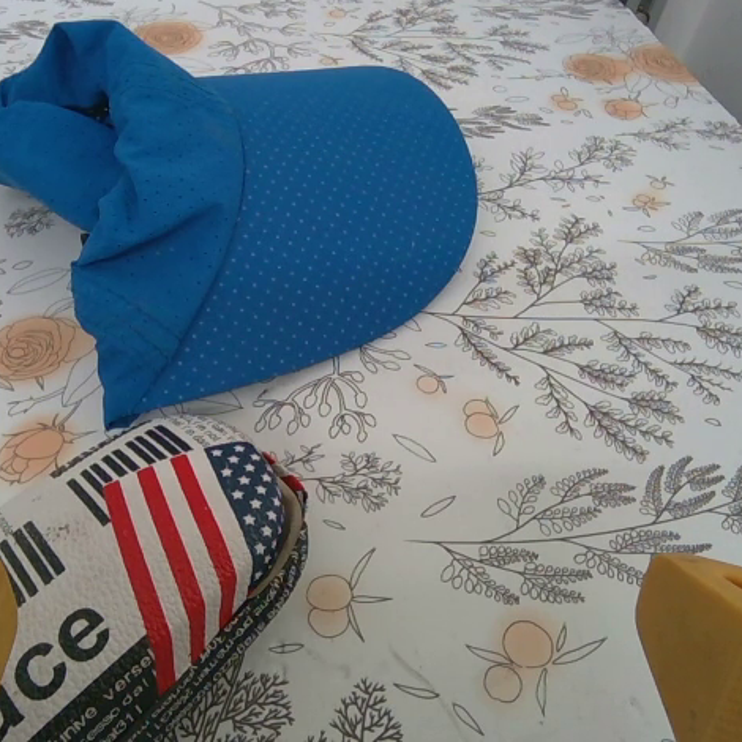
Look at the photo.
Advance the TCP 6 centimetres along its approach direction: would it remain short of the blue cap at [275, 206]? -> yes
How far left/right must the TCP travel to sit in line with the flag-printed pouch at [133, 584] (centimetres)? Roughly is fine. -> Looks like 4 centimetres to the left.
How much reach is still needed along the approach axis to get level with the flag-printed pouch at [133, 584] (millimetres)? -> Around 20 millimetres forward.
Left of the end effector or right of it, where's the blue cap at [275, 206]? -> The blue cap at [275, 206]? left.
